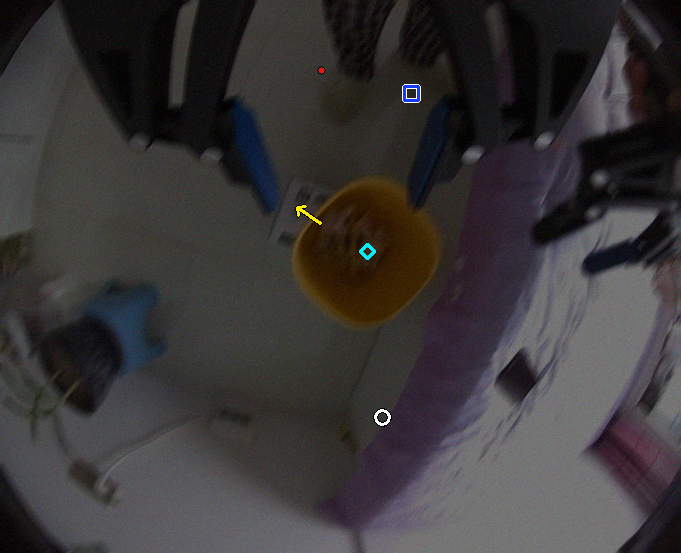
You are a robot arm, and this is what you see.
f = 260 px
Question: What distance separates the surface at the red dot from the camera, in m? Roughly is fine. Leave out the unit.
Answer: 0.62

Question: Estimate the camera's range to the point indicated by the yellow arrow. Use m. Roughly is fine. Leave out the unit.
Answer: 0.59

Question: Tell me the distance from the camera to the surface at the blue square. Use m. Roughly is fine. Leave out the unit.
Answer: 0.67

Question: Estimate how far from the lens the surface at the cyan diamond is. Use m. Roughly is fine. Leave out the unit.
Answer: 0.58

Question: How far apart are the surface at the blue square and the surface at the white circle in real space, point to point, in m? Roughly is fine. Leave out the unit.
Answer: 0.98

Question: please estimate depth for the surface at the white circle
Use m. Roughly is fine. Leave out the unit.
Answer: 0.64

